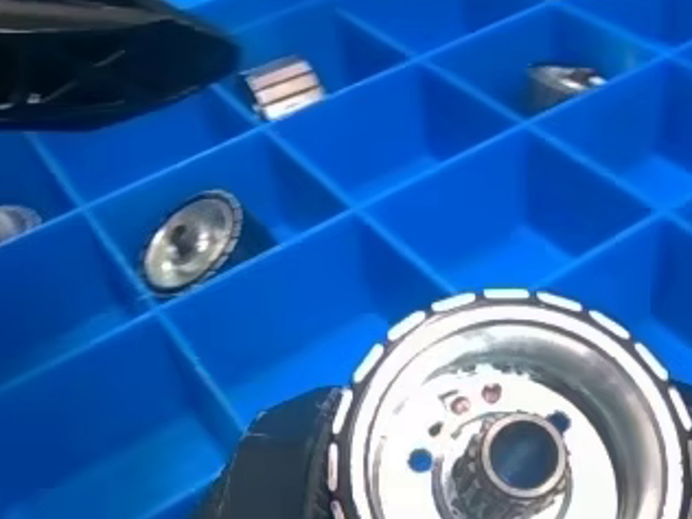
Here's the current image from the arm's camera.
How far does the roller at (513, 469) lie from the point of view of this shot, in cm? 7.9 centimeters.
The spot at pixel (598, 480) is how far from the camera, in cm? 8.2 centimeters.
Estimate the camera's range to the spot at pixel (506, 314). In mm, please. 87 millimeters.
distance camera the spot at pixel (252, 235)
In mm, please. 238 millimeters.
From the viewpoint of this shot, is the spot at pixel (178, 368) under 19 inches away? Yes.
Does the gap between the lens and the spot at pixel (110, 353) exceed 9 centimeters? Yes.
